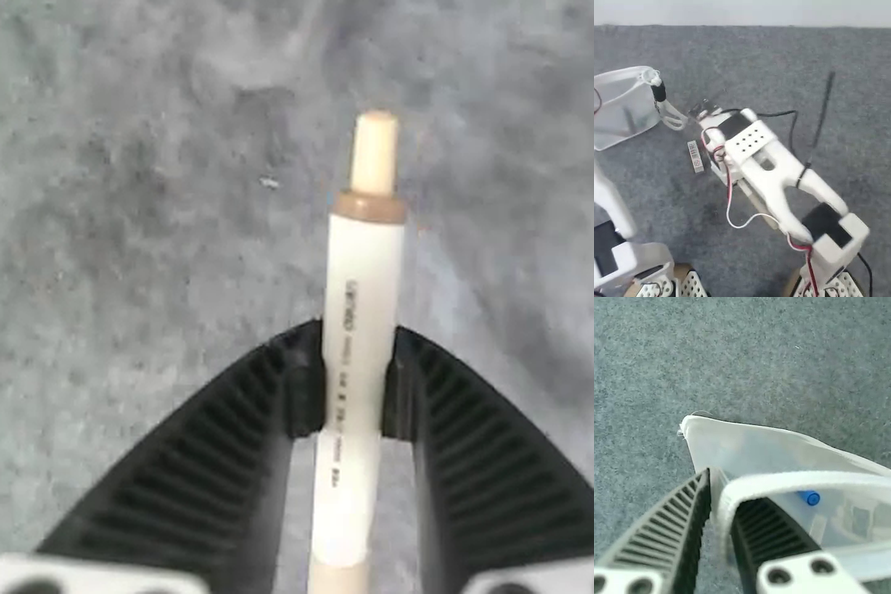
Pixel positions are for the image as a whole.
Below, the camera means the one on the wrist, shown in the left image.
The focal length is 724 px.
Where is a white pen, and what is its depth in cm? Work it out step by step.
Location: (355, 295)
Opposite edges: (324, 363), (386, 367)
Span in pixels = sqrt((386 - 324)**2 + (367 - 363)**2) = 62 px
True span ~ 1.1 cm
Distance = focal length * true span / span in pixels = 724 * 1.1 / 62 = 12.8 cm
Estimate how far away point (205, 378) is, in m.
0.187
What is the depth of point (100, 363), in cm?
18.7
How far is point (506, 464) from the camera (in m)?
0.099
